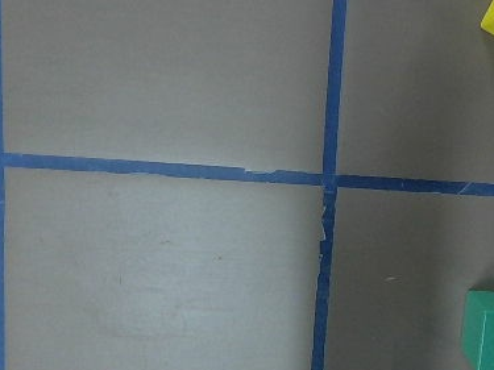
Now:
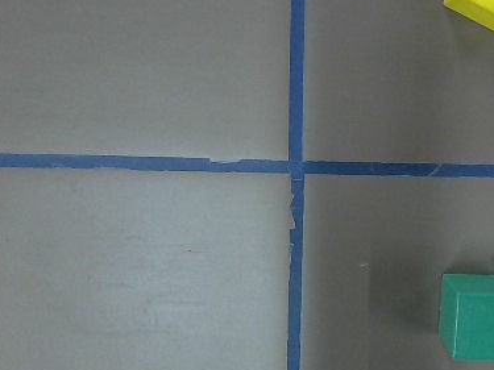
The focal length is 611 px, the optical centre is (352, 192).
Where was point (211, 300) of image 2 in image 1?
[239, 308]
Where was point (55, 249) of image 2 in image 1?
[89, 251]
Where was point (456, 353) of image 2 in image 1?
[480, 369]
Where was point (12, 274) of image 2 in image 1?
[44, 274]
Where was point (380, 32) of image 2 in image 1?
[417, 51]
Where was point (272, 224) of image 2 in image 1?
[302, 235]
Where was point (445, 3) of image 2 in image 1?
[483, 25]
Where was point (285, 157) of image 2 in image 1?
[318, 170]
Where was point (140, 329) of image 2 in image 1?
[167, 334]
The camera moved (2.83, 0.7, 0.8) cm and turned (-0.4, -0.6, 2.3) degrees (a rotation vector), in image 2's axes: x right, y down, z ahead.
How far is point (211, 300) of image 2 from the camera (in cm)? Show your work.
Same point in image 1: (239, 308)
Lens distortion: small
Corrected for the turn = (239, 308) rotated by (0.4, 0.6, -2.3) degrees = (250, 308)
Parallax in x = 250 - 211 = 39 px
Pixels from centre = 250 - 352 = -102 px
Depth = (focal length * move right - pixels from centre * move ahead) / parallax = (611 * 2.83 - (-102) * 0.8) / 39 = (1729.13 - (-81.6)) / 39 = 1810.73 / 39 = 46.4 cm
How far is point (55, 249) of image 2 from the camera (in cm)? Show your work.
Same point in image 1: (89, 251)
Lens distortion: small
Corrected for the turn = (89, 251) rotated by (0.4, 0.6, -2.3) degrees = (99, 257)
Parallax in x = 99 - 55 = 44 px
Pixels from centre = 99 - 352 = -253 px
Depth = (focal length * move right - pixels from centre * move ahead) / parallax = (611 * 2.83 - (-253) * 0.8) / 44 = (1729.13 - (-202.4)) / 44 = 1931.53 / 44 = 43.9 cm
